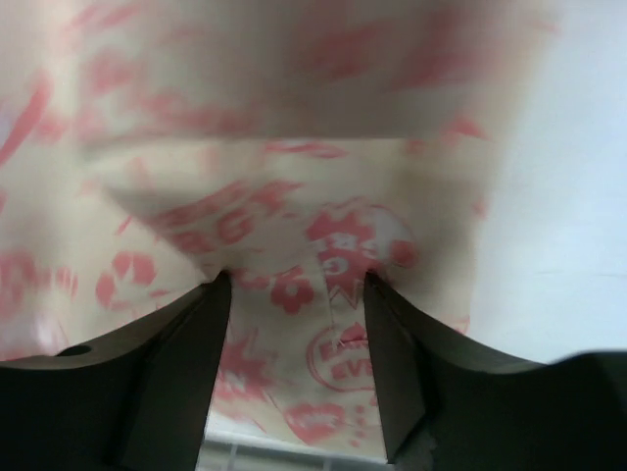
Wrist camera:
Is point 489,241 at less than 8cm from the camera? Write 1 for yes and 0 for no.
0
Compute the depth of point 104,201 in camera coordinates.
13.5cm or so.
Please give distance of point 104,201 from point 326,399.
roughly 12.0cm
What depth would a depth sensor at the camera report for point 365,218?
That's 12.8cm.
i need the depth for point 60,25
Point 60,25 sits about 10.6cm away.
